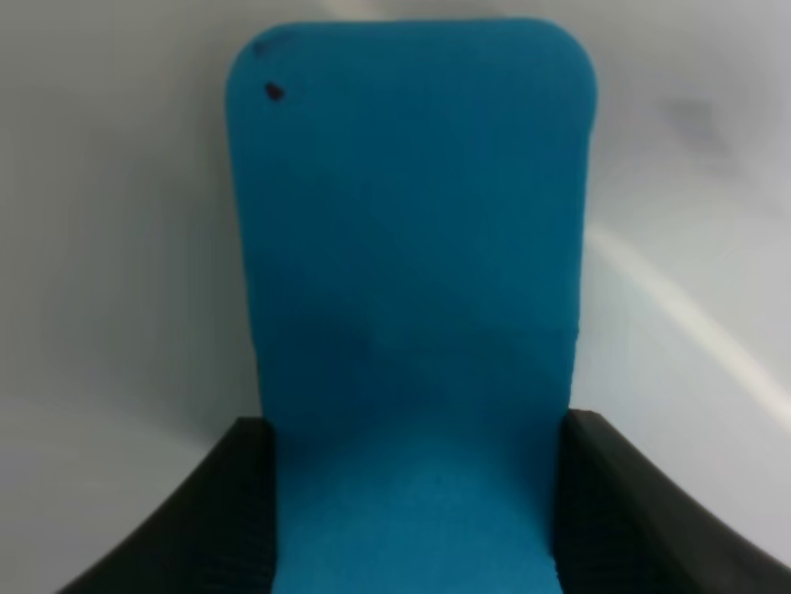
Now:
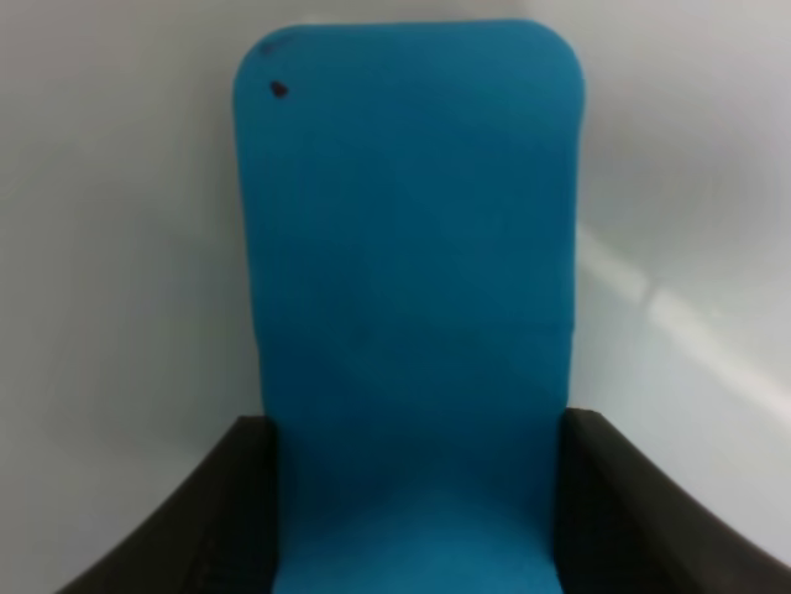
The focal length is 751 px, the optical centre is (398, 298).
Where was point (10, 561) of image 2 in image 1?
out of view
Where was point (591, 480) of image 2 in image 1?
on the gripper
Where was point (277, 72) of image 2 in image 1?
moved
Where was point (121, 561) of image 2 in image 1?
on the gripper
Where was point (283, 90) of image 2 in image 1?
moved
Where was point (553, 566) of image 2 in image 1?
moved
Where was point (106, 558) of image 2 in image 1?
on the gripper
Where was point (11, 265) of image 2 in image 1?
out of view
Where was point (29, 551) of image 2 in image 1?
out of view
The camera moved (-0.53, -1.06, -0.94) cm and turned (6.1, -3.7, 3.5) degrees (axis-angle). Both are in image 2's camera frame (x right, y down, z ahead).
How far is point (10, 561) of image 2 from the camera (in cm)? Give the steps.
In image 1: out of view, so can't triangulate
Estimated depth ≈ 14.1 cm
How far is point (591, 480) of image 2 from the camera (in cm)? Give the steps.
In image 1: it moves with the camera, so can't triangulate
Estimated depth ≈ 10.3 cm
